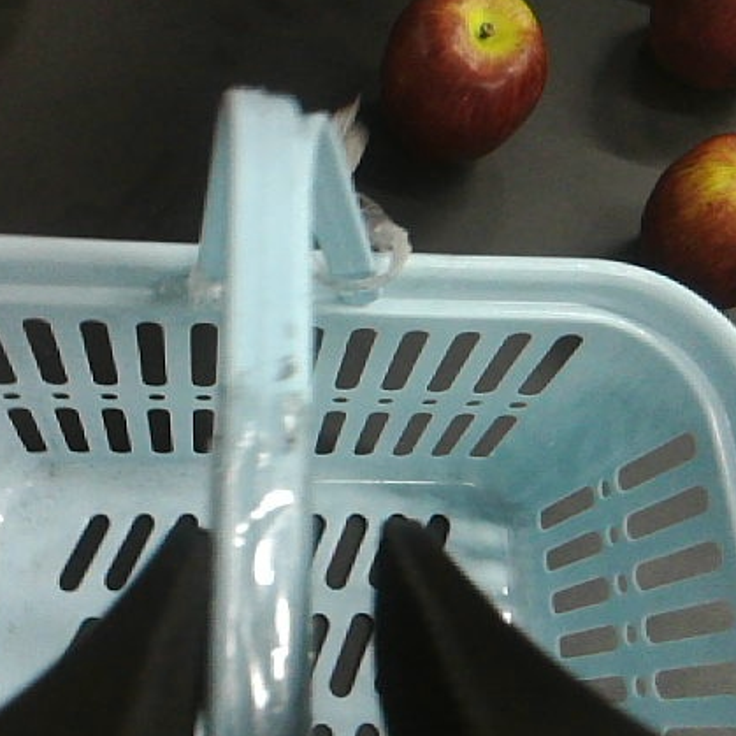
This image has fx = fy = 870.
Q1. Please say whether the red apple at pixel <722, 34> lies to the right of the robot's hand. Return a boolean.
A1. true

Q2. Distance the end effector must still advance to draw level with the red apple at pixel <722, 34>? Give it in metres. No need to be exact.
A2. 0.36 m

